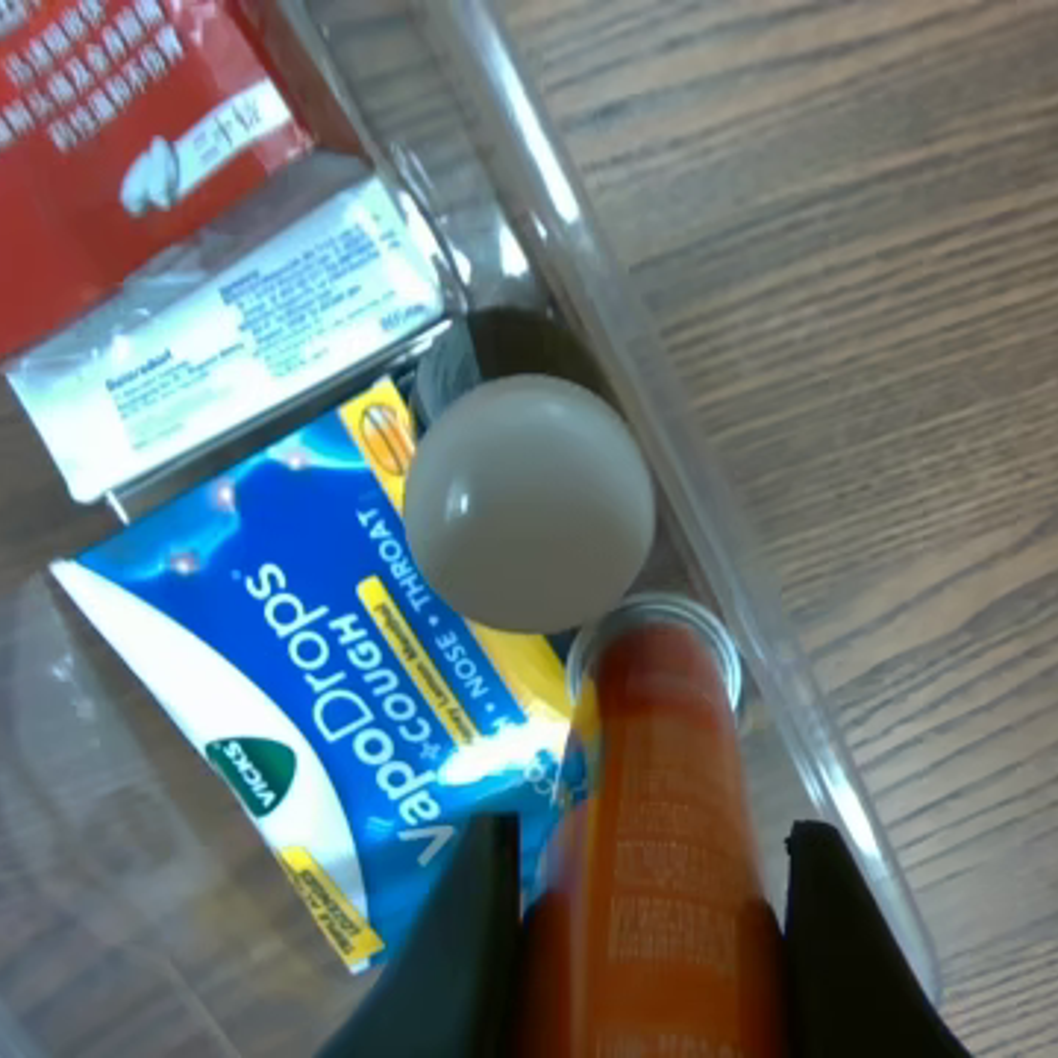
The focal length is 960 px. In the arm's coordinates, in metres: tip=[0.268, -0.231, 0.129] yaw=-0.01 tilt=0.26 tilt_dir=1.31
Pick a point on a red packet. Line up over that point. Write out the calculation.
Red packet: at (22, 133)
Spot straight below the gripper: (603, 556)
Error right in the picture ≈ -0.087 m
Error up in the picture ≈ 0.080 m
Picture right, in the arm's axes = (cos(yaw), sin(yaw)) = (cos(-0.01), sin(-0.01)) = (1.000, -0.010)
Picture up, in the arm's axes = (-sin(yaw), cos(yaw)) = (0.010, 1.000)
Move = error right × picture right + error up × picture up = -0.087 × (1.000, -0.010) + 0.080 × (0.010, 1.000) = (-0.086, 0.081) m
Target = tip + move = (0.268, -0.231) + (-0.086, 0.081) = (0.182, -0.150) m
Distance to move = √((-0.086)² + 0.081²) = 0.118 m
Lined up to begin with (within 0.02 m)? 0.118 ≥ 0.02, so no
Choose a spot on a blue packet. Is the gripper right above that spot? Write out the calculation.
Blue packet: at (304, 706)
Spot straight below the gripper: (603, 556)
Error right in the picture ≈ -0.062 m
Error up in the picture ≈ -0.023 m
Picture right, in the arm's axes = (cos(yaw), sin(yaw)) = (cos(-0.01), sin(-0.01)) = (1.000, -0.010)
Picture up, in the arm's axes = (-sin(yaw), cos(yaw)) = (0.010, 1.000)
Move = error right × picture right + error up × picture up = -0.062 × (1.000, -0.010) + (-0.023) × (0.010, 1.000) = (-0.062, -0.022) m
Target = tip + move = (0.268, -0.231) + (-0.062, -0.022) = (0.206, -0.253) m
Distance to move = √((-0.062)² + (-0.022)²) = 0.066 m
Lined up (within 0.02 m)? 0.066 ≥ 0.02, so no
